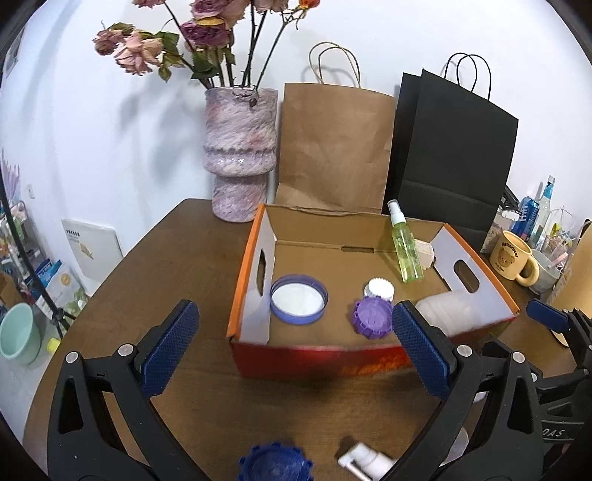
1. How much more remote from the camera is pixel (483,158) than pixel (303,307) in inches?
1.6 in
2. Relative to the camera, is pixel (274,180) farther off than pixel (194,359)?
Yep
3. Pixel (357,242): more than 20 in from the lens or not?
Nope
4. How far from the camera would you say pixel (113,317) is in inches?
7.8 in
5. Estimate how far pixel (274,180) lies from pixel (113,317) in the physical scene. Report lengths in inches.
14.9 in
